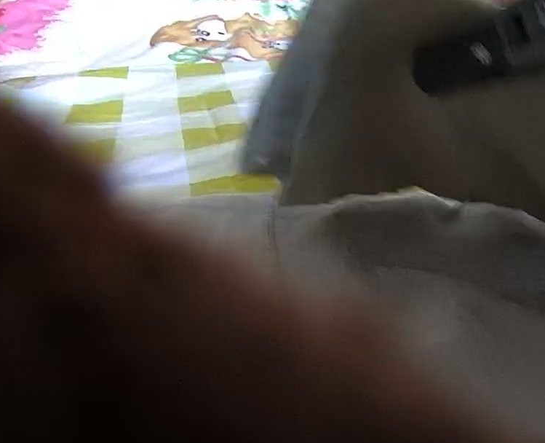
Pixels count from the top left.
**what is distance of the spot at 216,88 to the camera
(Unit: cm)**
About 57 centimeters.

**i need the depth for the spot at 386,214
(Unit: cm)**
About 21 centimeters.

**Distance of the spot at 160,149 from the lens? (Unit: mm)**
About 422 millimeters.

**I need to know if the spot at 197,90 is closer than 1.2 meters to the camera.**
Yes.

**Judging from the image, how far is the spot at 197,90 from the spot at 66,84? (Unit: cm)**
About 15 centimeters.

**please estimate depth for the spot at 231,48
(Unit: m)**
About 0.74 meters.

